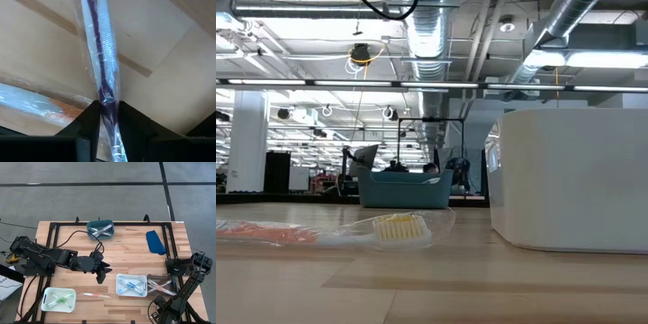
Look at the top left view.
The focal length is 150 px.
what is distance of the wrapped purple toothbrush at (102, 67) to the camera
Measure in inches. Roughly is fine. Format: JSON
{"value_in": 4}
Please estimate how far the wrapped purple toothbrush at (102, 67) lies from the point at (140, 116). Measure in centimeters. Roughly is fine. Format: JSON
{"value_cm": 4}
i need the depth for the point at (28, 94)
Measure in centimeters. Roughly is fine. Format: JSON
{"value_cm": 10}
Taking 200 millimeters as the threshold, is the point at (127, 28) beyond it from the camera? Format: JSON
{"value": false}
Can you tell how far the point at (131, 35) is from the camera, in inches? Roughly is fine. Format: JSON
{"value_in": 4}
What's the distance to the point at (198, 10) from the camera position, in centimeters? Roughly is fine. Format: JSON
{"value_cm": 9}
